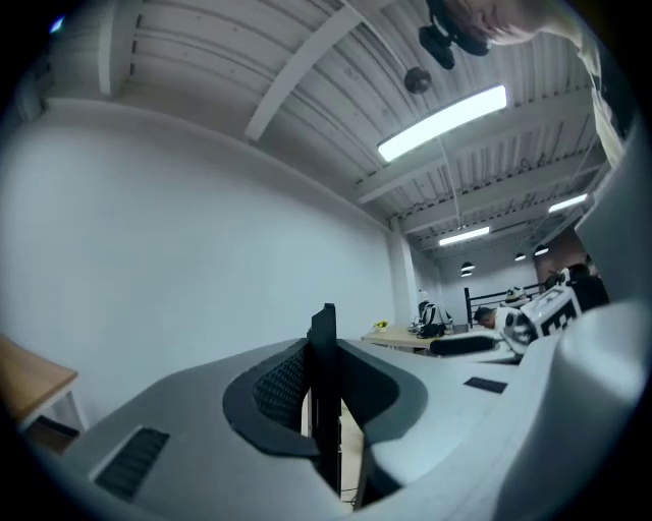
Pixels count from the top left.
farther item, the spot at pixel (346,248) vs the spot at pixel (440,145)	The spot at pixel (346,248)
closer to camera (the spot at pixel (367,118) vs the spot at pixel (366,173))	The spot at pixel (367,118)
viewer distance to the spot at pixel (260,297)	1.00 meters
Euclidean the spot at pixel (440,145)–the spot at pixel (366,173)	0.92 meters
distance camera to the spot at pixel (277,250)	1.16 meters
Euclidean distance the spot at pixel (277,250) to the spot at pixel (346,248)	0.84 meters
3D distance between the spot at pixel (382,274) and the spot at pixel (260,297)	1.74 meters
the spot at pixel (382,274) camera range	2.18 meters
